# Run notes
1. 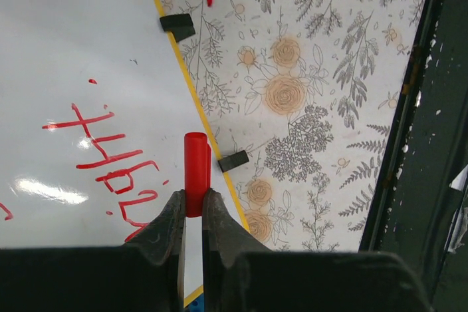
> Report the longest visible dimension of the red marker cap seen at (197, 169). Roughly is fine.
~4 cm
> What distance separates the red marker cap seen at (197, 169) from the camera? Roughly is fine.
~13 cm
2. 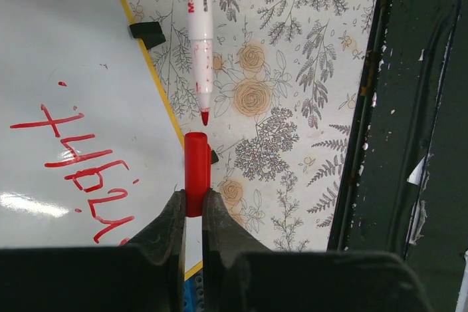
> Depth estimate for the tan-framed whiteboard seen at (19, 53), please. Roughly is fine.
~22 cm
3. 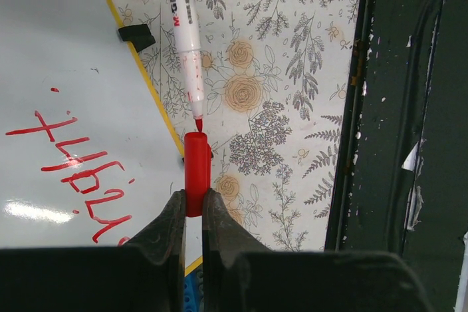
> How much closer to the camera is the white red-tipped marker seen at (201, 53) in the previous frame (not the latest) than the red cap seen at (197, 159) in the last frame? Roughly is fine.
2 cm
